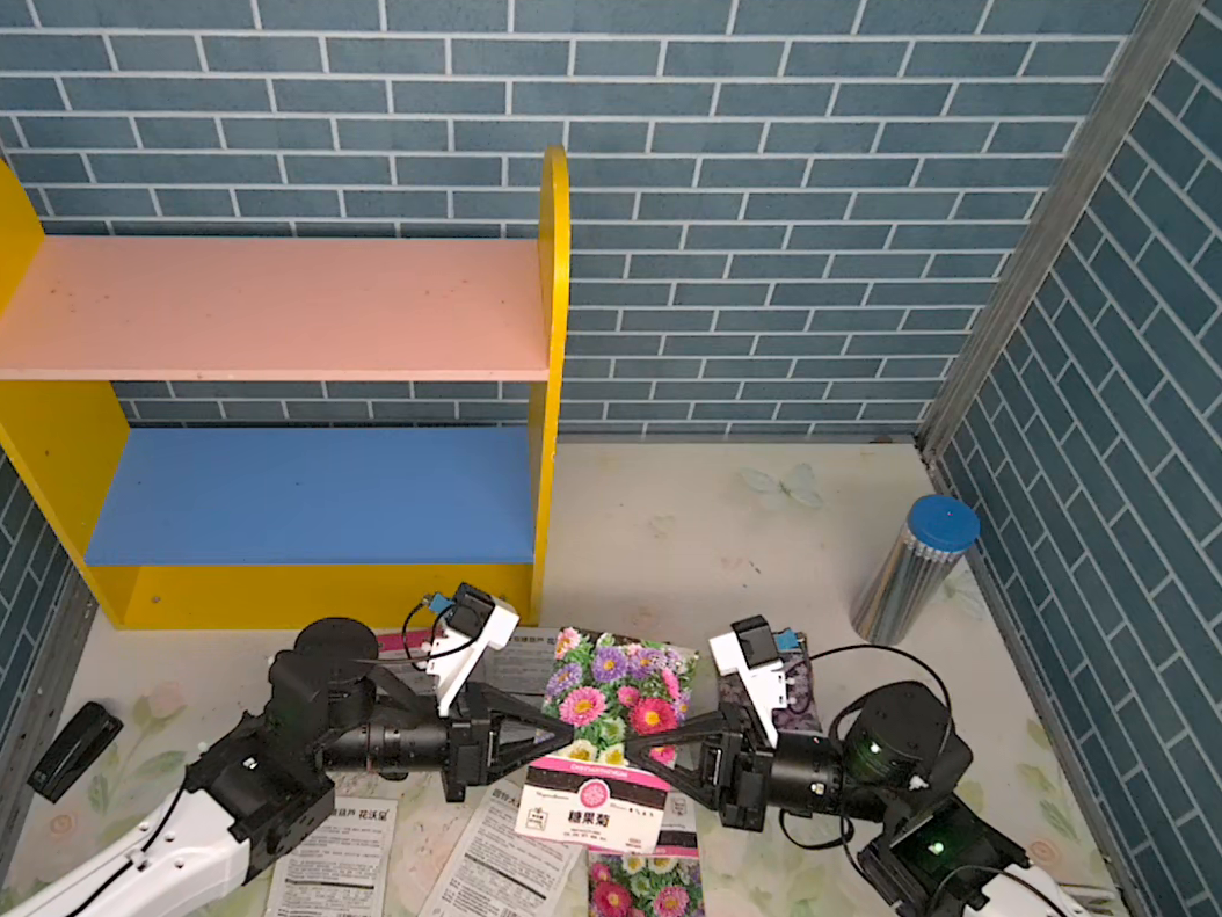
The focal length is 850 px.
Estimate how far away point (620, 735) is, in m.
0.669
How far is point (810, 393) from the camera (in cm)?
122.1
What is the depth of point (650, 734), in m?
0.668
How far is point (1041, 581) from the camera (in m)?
1.040
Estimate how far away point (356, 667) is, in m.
0.564
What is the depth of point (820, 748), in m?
0.639
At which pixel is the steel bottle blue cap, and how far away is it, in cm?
(919, 558), 90.1 cm
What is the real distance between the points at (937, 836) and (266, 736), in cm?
47.9
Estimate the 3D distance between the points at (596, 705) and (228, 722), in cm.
48.4
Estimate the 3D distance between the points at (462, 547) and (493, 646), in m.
0.302
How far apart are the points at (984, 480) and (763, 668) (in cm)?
71.9
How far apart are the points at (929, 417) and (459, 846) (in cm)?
90.6
